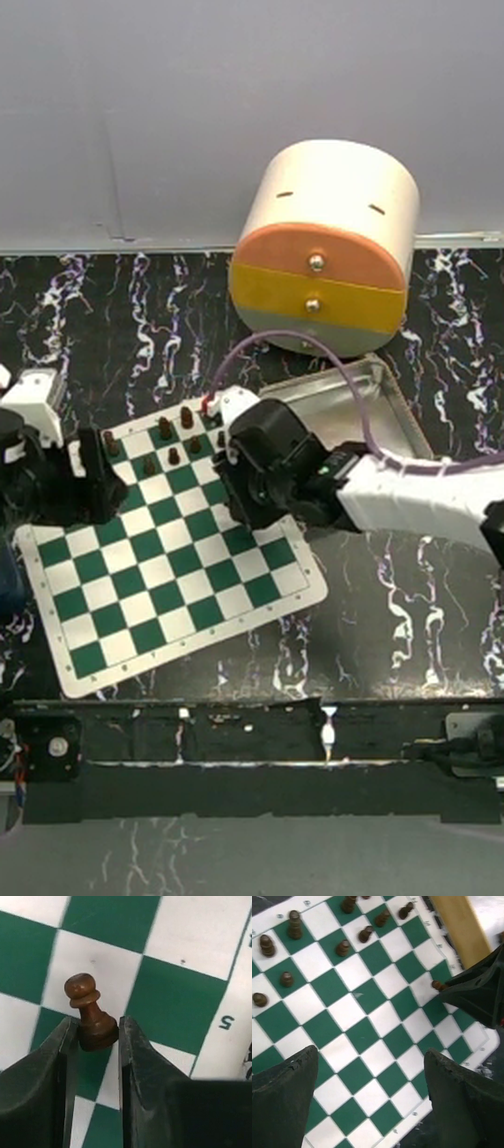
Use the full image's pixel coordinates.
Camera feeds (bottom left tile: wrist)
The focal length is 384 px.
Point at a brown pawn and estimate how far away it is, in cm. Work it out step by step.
Position in the image: (85, 1005)
Endpoints: (81, 973), (102, 1048)
Size in pixels = sqrt((102 - 81)^2 + (1048 - 973)^2) = 78 px
True size: about 2.9 cm
Distance = focal length * true size / size in pixels = 384 * 2.9 / 78 = 14.3 cm
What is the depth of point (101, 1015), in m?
0.14
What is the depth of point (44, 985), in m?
0.17
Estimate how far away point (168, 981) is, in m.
0.16
